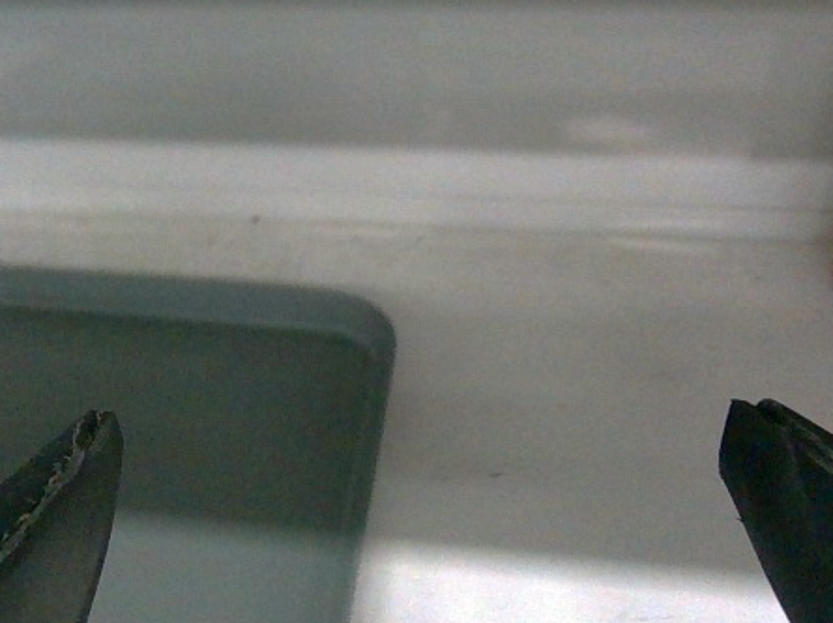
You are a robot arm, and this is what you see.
### How deep is the tray located at (272, 434) relative to the fingertips, in the gripper's pointing direction? A rough figure will do.
About 6 inches, forward only.

### Using the camera on my hand, how far up or down is the tray located at (272, 434) from where I point? A rough figure will do.
Looks like 6 inches down.

### is the tray located at (272, 434) left of the jaws
Return a boolean.
true

